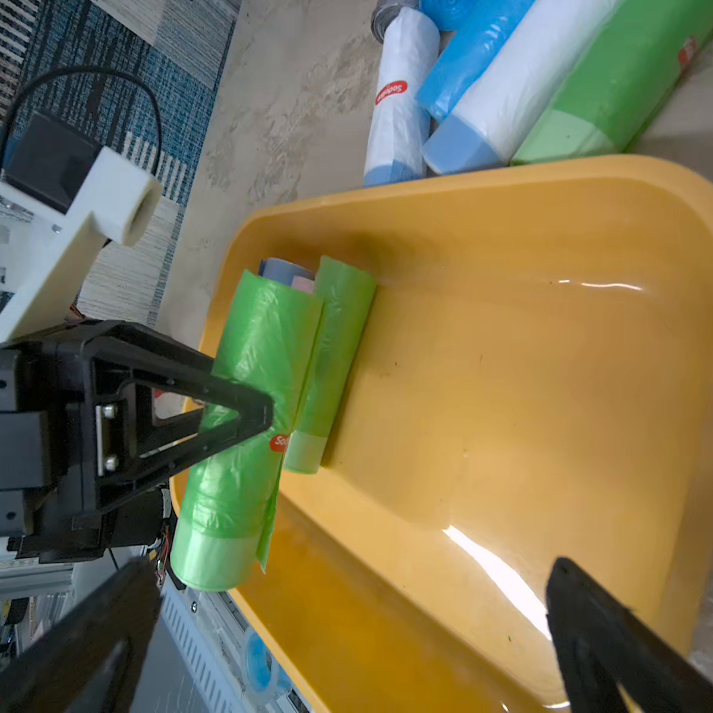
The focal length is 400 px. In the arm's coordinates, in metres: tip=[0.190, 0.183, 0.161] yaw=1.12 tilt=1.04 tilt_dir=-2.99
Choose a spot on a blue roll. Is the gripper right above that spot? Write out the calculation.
Blue roll: pixel (479, 40)
Where the gripper would land: (564, 542)
Offset right in the picture: about 0.004 m
Offset up in the picture: about 0.271 m
Picture right, in the arm's axes = (cos(yaw), sin(yaw)) = (cos(1.12), sin(1.12)) = (0.436, 0.900)
Picture up, in the arm's axes = (-sin(yaw), cos(yaw)) = (-0.900, 0.436)
Move = offset right * picture right + offset up * picture up = 0.004 * (0.436, 0.900) + 0.271 * (-0.900, 0.436) = (-0.242, 0.122) m
Goal = tip + move = (0.190, 0.183) + (-0.242, 0.122) = (-0.052, 0.305) m
Distance to move = sqrt((-0.242)^2 + 0.122^2) = 0.271 m
Lined up (within 0.02 m)? 0.271 >= 0.02, so no
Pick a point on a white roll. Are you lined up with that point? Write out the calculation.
White roll: pixel (400, 122)
Where the gripper would land: (564, 542)
Offset right in the picture: about -0.059 m
Offset up in the picture: about 0.257 m
Picture right, in the arm's axes = (cos(yaw), sin(yaw)) = (cos(1.12), sin(1.12)) = (0.436, 0.900)
Picture up, in the arm's axes = (-sin(yaw), cos(yaw)) = (-0.900, 0.436)
Move = offset right * picture right + offset up * picture up = -0.059 * (0.436, 0.900) + 0.257 * (-0.900, 0.436) = (-0.257, 0.059) m
Goal = tip + move = (0.190, 0.183) + (-0.257, 0.059) = (-0.067, 0.242) m
Distance to move = sqrt((-0.257)^2 + 0.059^2) = 0.264 m
Lined up (within 0.02 m)? 0.264 >= 0.02, so no
